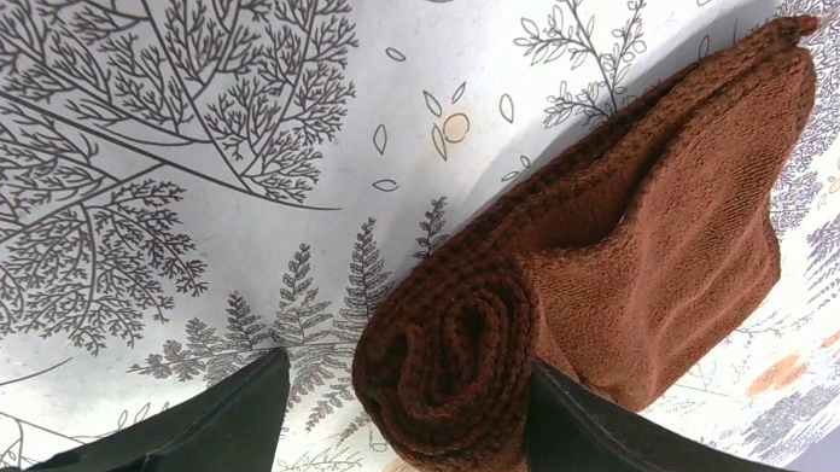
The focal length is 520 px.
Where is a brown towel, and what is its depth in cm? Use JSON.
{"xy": [564, 285], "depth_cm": 15.1}
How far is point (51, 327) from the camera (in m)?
0.113
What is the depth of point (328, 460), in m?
0.194
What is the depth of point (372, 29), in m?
0.101
